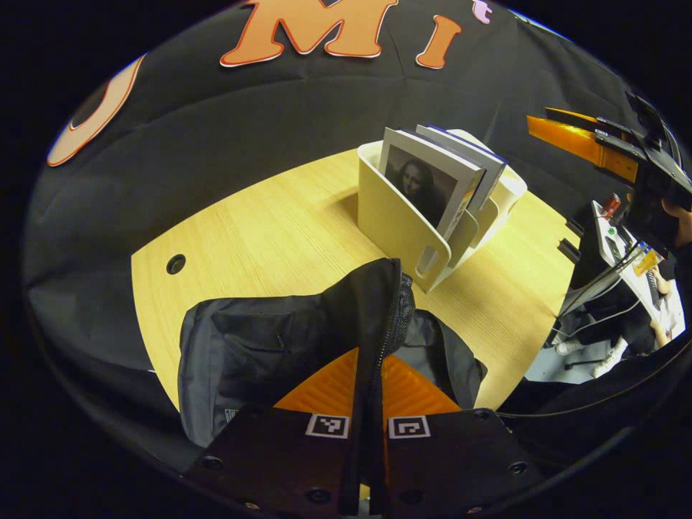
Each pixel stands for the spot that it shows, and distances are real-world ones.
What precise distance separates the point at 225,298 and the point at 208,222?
303 mm

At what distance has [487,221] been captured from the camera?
37.1 centimetres

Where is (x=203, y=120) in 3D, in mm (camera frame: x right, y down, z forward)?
(-301, -323, 320)

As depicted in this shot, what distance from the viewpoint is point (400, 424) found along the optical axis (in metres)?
0.06

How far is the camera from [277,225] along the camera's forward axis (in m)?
0.48

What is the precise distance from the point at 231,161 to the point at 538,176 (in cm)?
143.2

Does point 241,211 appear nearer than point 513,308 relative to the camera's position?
No

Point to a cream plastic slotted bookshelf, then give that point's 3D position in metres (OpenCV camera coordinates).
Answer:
(396,223), at (0.078, -0.063, 0.346)

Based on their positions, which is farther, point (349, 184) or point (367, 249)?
point (349, 184)

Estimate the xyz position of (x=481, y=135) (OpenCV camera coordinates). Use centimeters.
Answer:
(55.1, -60.5, 71.5)

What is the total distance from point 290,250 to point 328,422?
1.306 ft

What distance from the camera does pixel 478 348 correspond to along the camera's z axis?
12.13 inches

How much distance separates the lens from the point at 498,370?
28.0cm

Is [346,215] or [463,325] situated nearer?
[463,325]

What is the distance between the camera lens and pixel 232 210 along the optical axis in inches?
20.69

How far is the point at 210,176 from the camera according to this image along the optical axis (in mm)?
464

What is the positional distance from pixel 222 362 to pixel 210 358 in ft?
0.06

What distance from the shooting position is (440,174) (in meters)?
0.26

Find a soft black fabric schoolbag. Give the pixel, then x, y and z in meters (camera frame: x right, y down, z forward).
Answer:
(267, 346), at (-0.109, 0.131, 0.279)
